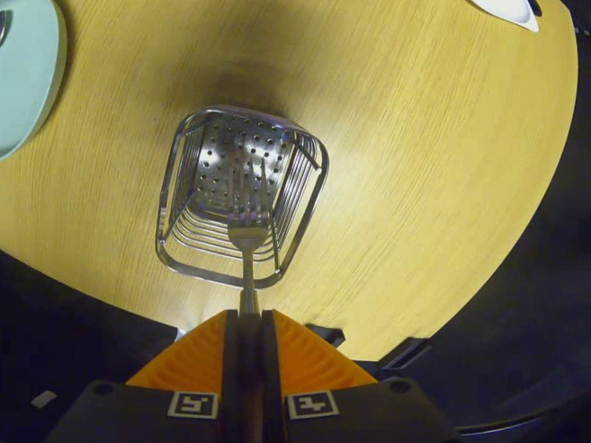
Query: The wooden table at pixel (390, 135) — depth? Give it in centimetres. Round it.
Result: 23 centimetres
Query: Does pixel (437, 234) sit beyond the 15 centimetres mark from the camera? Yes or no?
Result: yes
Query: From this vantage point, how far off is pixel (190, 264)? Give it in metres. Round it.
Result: 0.27 metres
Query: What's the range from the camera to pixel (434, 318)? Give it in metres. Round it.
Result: 0.35 metres
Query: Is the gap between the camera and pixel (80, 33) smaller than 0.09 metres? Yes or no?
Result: no
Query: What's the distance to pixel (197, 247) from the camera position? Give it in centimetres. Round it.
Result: 25 centimetres
